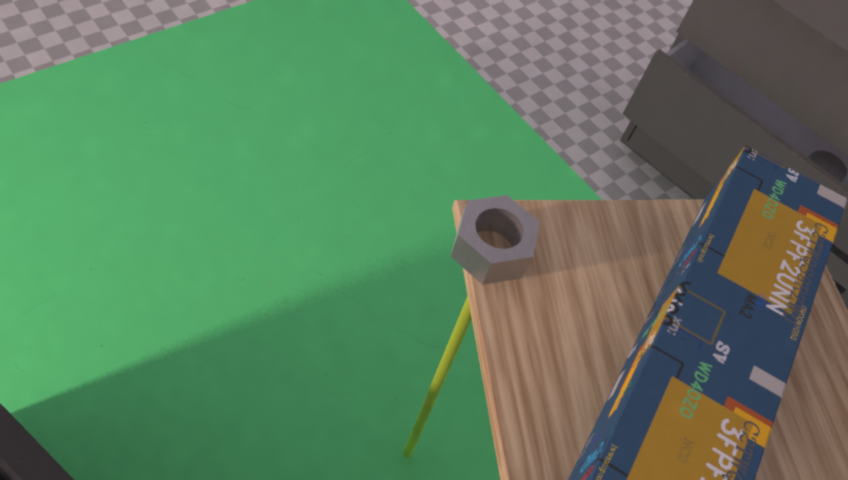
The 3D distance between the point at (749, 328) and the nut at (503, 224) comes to 107 millimetres.
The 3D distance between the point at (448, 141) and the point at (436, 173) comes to 42 millimetres.
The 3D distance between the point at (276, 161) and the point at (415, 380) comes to 238 millimetres.
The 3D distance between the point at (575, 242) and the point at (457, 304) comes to 308 millimetres.
